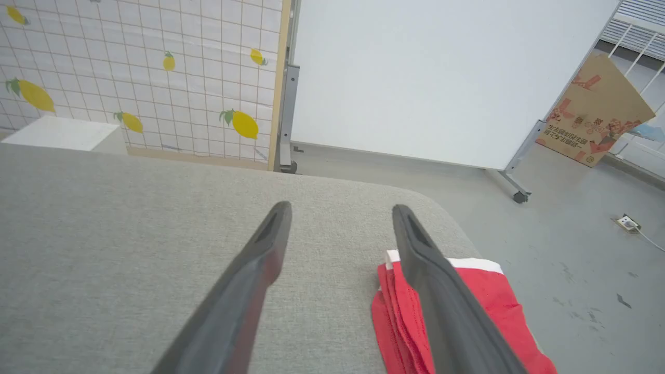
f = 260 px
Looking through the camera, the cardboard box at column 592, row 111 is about 71.7 inches away.
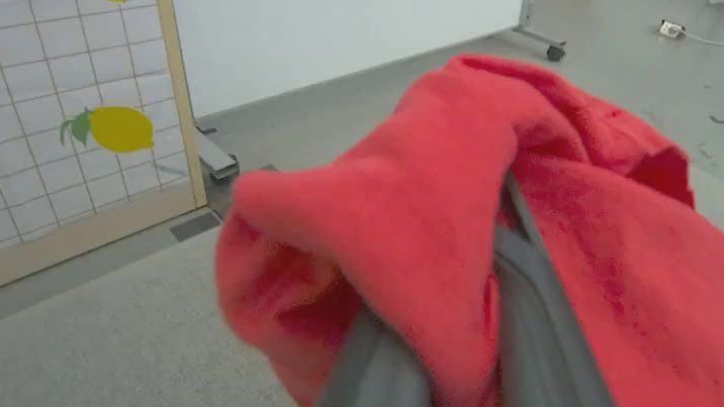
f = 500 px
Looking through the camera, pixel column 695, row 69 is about 62.7 inches away.
